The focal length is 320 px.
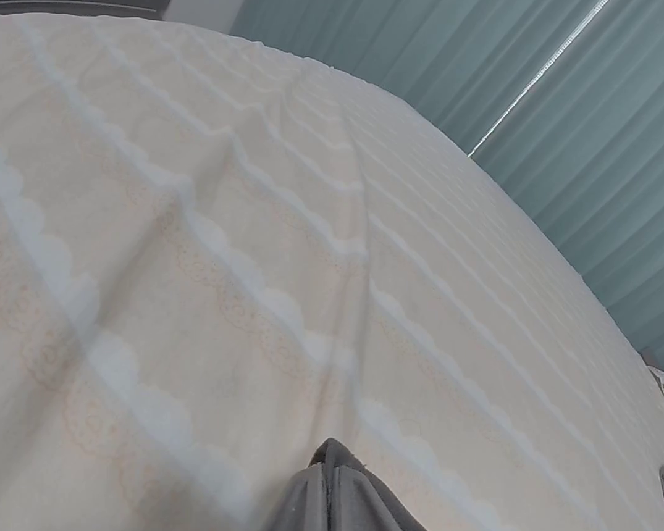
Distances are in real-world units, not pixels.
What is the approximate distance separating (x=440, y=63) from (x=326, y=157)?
1.372 m

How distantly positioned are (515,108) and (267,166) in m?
1.431

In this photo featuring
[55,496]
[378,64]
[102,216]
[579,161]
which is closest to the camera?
[55,496]

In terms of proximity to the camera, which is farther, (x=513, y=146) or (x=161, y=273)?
(x=513, y=146)

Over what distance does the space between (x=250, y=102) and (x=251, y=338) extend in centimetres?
28.0

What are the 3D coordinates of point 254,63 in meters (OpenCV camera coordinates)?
(-0.115, -0.310, 0.447)

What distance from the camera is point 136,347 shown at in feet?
0.344

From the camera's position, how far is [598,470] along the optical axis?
226 millimetres

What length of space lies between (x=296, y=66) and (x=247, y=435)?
0.639 metres

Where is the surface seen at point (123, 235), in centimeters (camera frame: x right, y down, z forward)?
(-9.3, -1.6, 12.9)

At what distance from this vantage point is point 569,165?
1191 millimetres

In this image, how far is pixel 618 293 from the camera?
4.028 feet

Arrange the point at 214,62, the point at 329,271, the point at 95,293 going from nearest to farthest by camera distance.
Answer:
the point at 95,293
the point at 329,271
the point at 214,62

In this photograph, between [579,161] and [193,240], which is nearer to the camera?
[193,240]

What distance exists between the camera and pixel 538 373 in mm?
271

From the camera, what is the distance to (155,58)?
29.0cm

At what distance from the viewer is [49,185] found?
4.94 inches

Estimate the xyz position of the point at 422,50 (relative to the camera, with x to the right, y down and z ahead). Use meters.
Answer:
(0.410, -0.999, 1.324)

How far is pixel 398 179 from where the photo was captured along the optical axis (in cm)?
39.3

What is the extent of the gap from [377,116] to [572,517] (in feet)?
2.194

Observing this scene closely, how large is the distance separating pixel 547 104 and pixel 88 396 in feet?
5.350

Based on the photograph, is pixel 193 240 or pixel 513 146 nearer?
pixel 193 240

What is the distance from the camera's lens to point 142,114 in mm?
211
